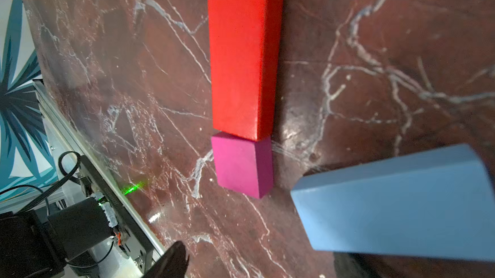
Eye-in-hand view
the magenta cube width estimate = 33 millimeters
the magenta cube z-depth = 99 millimeters
